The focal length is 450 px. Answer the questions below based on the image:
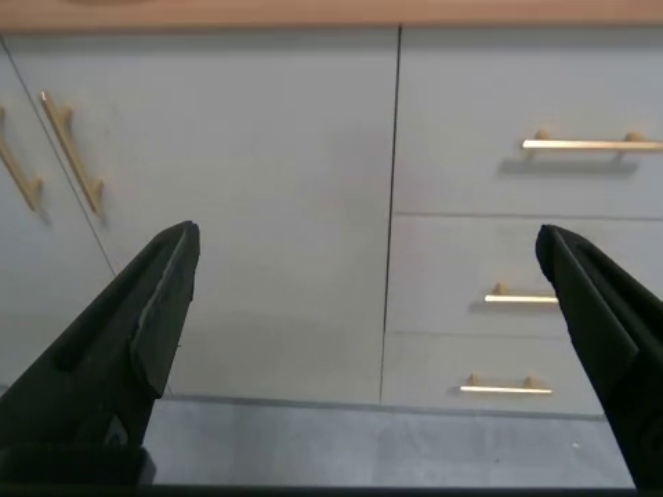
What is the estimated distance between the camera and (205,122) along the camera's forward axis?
0.472 m

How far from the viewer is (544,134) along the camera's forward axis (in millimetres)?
452

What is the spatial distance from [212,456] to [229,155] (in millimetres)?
636

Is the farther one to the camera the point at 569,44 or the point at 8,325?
the point at 8,325

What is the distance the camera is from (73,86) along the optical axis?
1.509 ft

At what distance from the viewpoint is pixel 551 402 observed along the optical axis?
768mm

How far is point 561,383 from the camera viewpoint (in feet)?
2.390

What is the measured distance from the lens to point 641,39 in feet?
1.269

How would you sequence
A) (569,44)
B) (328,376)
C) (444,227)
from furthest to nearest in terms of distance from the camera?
(328,376) → (444,227) → (569,44)

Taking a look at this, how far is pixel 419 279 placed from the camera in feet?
1.945

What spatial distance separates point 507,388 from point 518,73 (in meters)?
0.507

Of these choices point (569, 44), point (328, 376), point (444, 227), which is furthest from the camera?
point (328, 376)

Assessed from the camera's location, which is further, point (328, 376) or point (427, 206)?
point (328, 376)

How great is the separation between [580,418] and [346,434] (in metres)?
0.443

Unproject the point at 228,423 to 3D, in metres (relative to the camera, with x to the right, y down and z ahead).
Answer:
(-0.204, 0.348, 0.903)

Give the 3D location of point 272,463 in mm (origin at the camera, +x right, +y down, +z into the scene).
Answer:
(-108, 399, 840)

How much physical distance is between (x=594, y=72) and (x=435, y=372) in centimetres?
48.5

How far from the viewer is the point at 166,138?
0.489 meters

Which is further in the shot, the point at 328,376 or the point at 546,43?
the point at 328,376

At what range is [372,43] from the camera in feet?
1.332

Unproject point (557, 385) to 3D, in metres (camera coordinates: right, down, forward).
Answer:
(0.371, 0.226, 0.735)

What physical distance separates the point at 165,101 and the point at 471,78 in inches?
11.91

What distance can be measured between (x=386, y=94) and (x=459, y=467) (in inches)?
26.76
